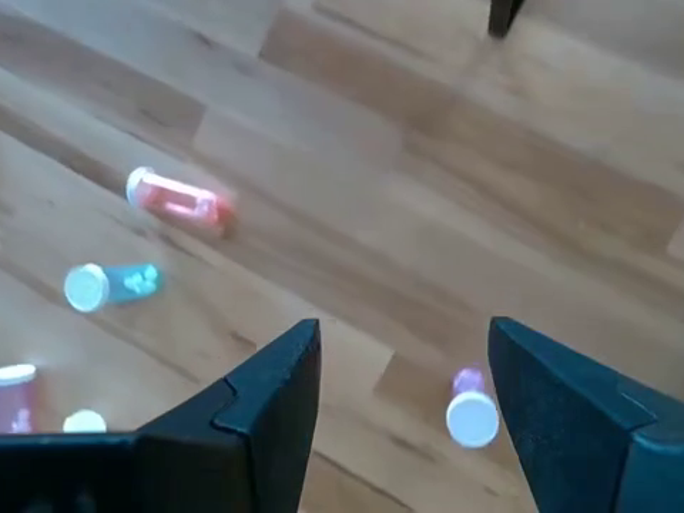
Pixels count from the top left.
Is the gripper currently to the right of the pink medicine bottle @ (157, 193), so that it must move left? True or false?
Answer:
True
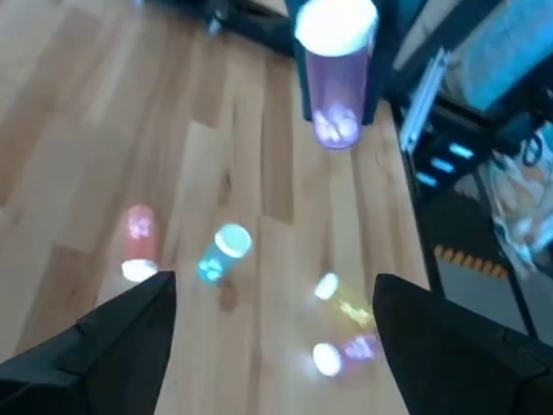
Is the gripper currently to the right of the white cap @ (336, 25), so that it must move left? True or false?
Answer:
False
